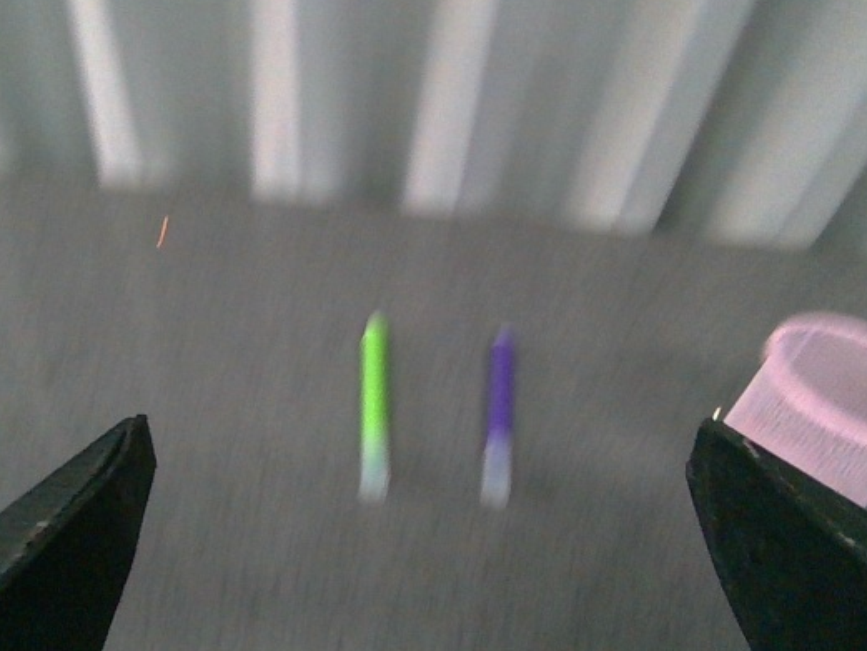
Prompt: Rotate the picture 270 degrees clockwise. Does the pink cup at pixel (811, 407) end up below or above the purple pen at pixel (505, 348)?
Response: Above

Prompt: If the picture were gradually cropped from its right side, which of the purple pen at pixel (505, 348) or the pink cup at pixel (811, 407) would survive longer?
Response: The purple pen

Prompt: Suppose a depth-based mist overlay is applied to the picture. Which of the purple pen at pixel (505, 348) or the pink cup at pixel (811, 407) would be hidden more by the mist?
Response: The purple pen

